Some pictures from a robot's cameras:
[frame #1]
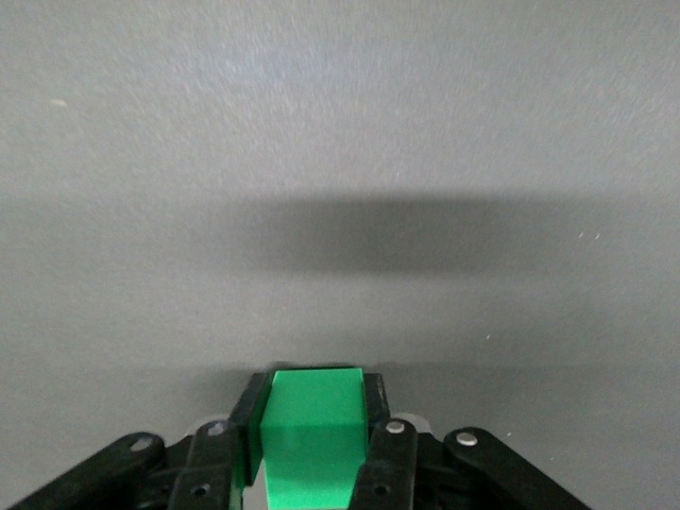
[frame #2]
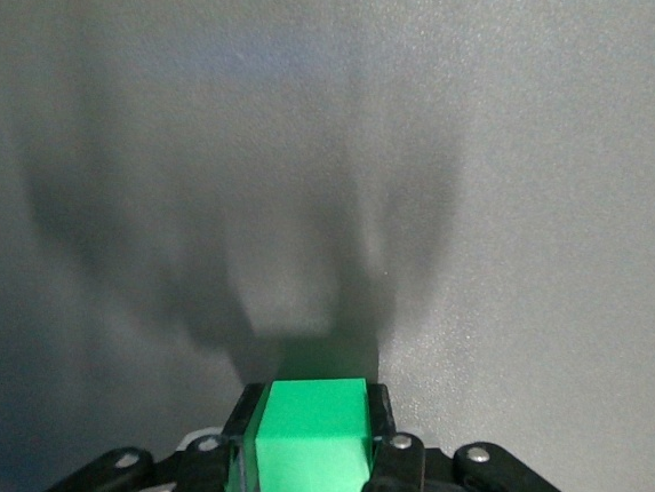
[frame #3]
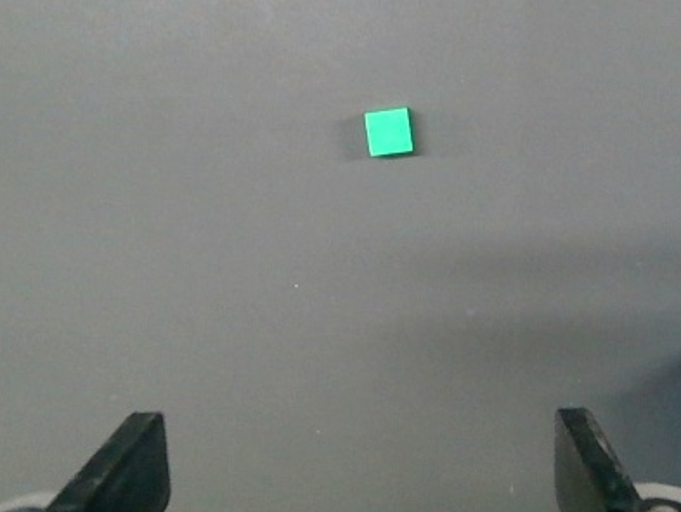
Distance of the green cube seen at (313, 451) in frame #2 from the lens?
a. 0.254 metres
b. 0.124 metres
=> b.
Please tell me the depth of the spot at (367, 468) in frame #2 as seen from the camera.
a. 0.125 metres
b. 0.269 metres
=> a.
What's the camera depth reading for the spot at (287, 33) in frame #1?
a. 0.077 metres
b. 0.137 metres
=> b.
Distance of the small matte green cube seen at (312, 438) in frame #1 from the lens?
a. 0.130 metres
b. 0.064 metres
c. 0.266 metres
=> a.
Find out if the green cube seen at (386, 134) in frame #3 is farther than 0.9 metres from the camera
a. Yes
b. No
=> b.
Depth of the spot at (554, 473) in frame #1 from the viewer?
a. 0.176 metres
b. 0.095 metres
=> a.
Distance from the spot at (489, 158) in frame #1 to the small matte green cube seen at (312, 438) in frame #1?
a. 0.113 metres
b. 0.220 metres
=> a.
